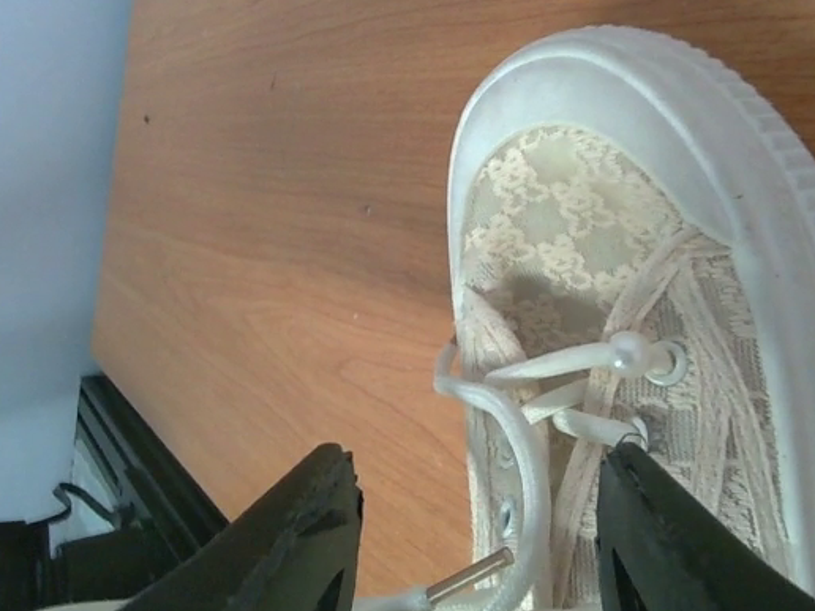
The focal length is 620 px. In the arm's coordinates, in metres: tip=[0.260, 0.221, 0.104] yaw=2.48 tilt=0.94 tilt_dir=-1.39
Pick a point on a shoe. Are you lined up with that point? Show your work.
Shoe: pixel (664, 291)
Going straight down, the gripper lands at: (739, 418)
Gap right in the image: about 0.007 m (as if seen from straight overhead; perspective puts the point's pixel left of the landing spot)
Gap up in the image: about 0.031 m
Image right, in the arm's axes = (cos(yaw), sin(yaw)) = (cos(2.48), sin(2.48)) = (-0.789, 0.614)
Image up, in the arm's axes = (-sin(yaw), cos(yaw)) = (-0.614, -0.789)
Move = gap right * image right + gap up * image up = 0.007 * (-0.789, 0.614) + 0.031 * (-0.614, -0.789) = (-0.025, -0.020) m
Target = tip + move = (0.260, 0.221) + (-0.025, -0.020) = (0.235, 0.201) m
Distance to move = sqrt((-0.025)^2 + (-0.020)^2) = 0.032 m
Lined up (within 0.02 m)? 0.032 >= 0.02, so no
